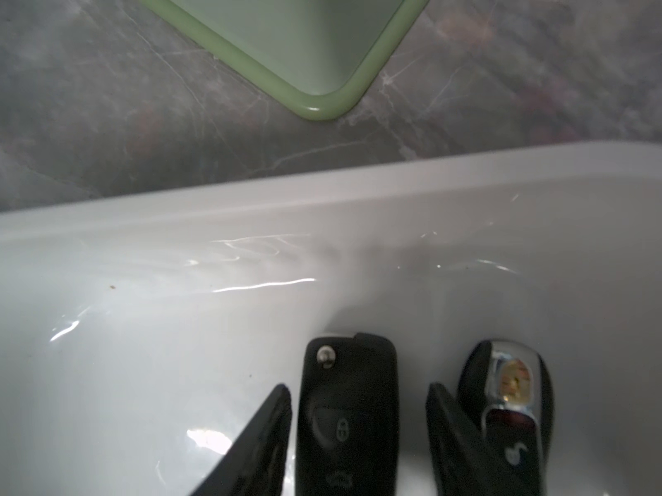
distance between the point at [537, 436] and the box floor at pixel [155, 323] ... 14.2 centimeters
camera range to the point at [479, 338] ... 10.2 centimeters
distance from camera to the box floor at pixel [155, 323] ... 12.2 centimeters
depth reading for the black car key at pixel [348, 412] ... 8.8 centimeters
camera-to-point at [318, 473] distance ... 8.7 centimeters
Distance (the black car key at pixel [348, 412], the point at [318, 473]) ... 1.9 centimeters
